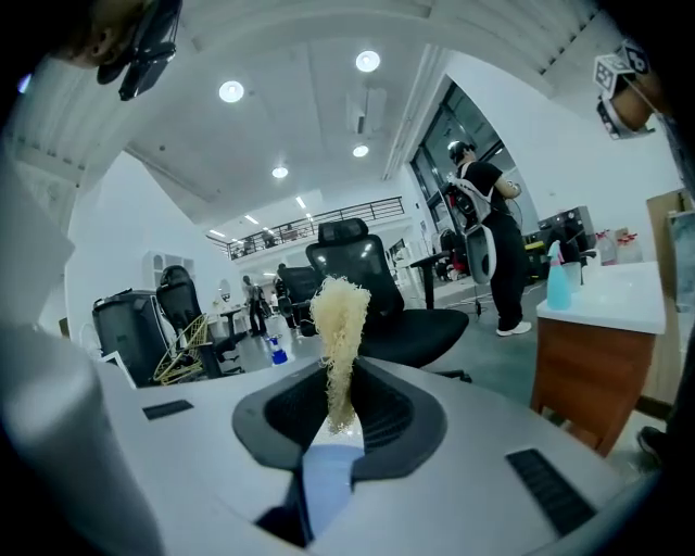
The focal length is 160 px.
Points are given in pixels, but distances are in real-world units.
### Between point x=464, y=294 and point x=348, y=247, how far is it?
2.45 meters

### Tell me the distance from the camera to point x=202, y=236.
3.12 meters

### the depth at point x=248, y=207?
5.62 meters

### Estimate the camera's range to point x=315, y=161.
4.93 meters

